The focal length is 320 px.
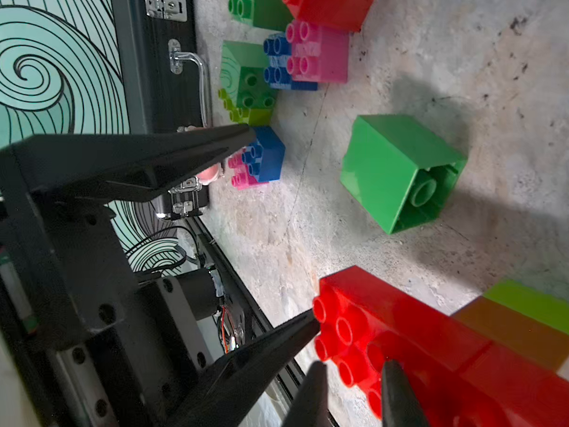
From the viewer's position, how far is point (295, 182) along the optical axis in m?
0.246

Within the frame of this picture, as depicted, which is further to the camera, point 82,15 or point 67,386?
point 82,15

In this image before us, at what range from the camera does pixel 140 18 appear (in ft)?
1.261

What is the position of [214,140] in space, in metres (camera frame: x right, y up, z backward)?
(-0.033, 0.034, -0.167)

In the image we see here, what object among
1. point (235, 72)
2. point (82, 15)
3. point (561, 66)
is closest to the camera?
point (561, 66)

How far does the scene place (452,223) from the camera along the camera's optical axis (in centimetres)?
13.1

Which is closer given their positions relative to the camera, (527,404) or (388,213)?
(527,404)

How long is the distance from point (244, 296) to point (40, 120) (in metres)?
0.466

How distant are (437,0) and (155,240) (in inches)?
25.77

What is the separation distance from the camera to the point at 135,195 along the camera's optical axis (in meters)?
0.175

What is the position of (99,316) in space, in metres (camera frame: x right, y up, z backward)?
(-0.067, -0.035, -0.138)

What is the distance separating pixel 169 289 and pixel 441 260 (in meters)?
0.139

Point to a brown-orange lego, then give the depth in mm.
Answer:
(520, 333), 86 mm

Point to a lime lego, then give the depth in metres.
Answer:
[544,308], 0.094 metres

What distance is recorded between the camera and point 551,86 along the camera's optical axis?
88 millimetres

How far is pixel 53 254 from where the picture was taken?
13.2 centimetres

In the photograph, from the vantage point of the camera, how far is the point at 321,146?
20.8 centimetres

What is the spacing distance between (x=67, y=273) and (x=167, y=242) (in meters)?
0.573

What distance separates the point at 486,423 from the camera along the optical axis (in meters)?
0.065
